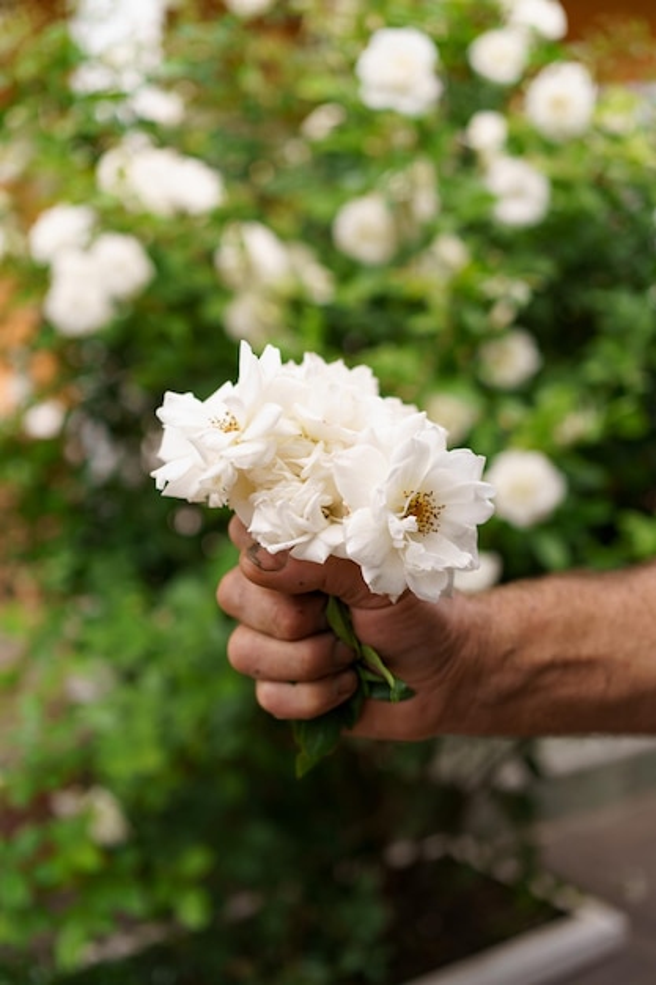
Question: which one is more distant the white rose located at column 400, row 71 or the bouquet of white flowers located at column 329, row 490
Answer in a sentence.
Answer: Measured from the camera, the farther of the white rose located at column 400, row 71 and the bouquet of white flowers located at column 329, row 490 is the white rose.

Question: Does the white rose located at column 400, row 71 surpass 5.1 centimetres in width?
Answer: Yes

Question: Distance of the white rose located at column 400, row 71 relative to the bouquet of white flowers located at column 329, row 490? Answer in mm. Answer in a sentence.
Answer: The Euclidean distance from the bouquet of white flowers located at column 329, row 490 to the white rose located at column 400, row 71 measures 771 millimetres.

